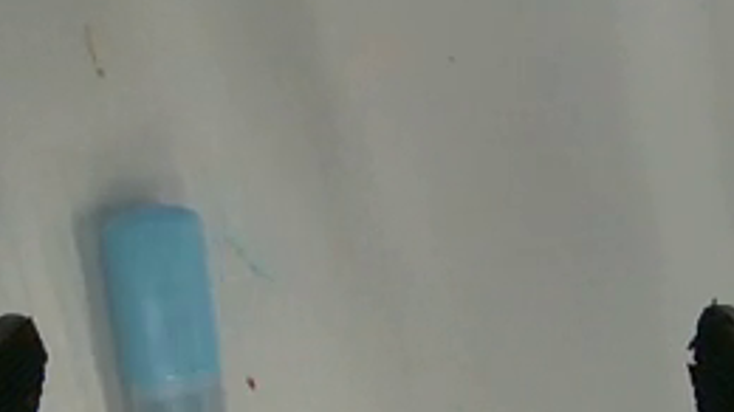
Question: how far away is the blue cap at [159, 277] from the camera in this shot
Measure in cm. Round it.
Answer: Approximately 27 centimeters

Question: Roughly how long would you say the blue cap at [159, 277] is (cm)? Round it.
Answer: Approximately 4 centimeters

